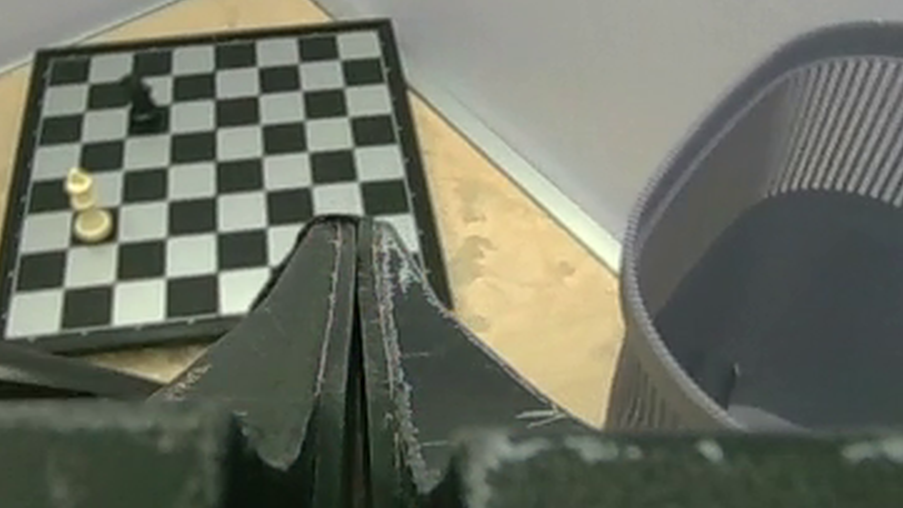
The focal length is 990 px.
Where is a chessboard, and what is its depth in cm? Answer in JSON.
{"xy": [288, 121], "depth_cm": 79.5}
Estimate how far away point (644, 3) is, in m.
0.63
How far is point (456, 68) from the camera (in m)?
0.85
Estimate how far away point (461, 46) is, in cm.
82.9
